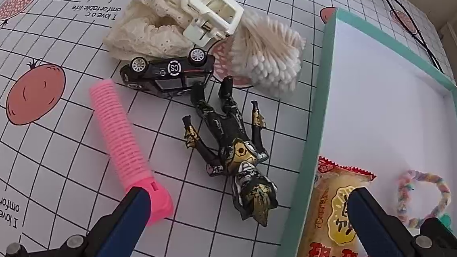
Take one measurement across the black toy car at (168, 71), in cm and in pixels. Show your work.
True span ≈ 2.7 cm
Opposite edges: (166, 58), (172, 95)
Span in pixels = √((172 − 166)² + (95 − 58)²) = 37 px
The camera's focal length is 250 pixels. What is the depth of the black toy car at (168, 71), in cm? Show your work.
Distance = focal length × true span ÷ span in pixels = 250 × 2.7 ÷ 37 = 18.2 cm
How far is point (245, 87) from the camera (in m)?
0.215
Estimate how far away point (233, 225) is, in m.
0.164
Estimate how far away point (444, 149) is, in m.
0.248
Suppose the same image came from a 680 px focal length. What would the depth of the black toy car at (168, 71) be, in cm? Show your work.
Distance = focal length × true span ÷ span in pixels = 680 × 2.7 ÷ 37 = 49.6 cm
